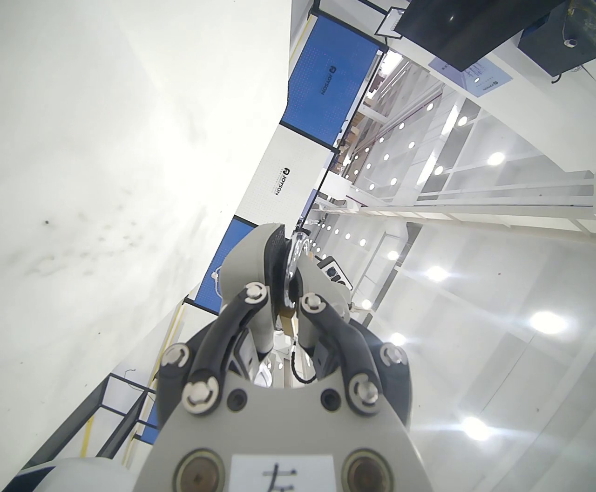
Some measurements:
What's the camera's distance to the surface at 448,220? Approx. 447.3 centimeters
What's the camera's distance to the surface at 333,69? Approx. 268.2 centimeters
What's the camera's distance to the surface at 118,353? Approx. 31.7 centimeters
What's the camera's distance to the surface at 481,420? Approx. 313.4 centimeters
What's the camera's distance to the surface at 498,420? Approx. 293.4 centimeters
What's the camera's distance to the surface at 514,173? Approx. 329.8 centimeters
